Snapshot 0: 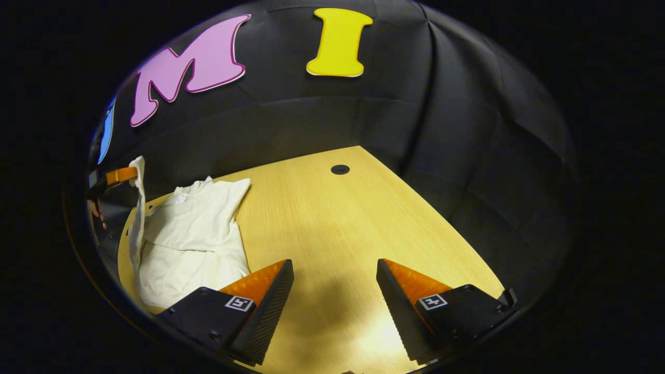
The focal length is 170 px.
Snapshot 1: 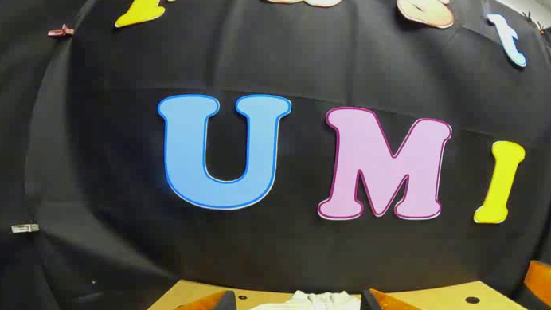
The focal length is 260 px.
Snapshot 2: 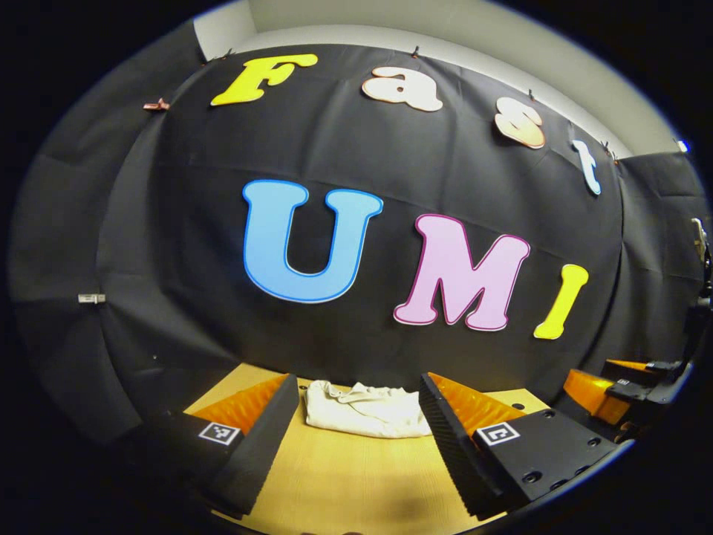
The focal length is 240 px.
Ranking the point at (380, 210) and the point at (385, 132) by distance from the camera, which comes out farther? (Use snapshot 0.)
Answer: the point at (385, 132)
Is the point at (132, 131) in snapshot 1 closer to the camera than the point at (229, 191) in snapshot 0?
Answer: no
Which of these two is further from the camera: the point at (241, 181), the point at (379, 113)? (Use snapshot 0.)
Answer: the point at (379, 113)
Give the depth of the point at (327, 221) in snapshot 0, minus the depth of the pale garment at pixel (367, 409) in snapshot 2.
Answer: -0.244 metres
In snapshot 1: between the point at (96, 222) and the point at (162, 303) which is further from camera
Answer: the point at (96, 222)
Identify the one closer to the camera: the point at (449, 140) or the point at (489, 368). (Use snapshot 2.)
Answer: the point at (449, 140)
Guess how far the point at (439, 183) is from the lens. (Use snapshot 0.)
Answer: roughly 0.560 metres
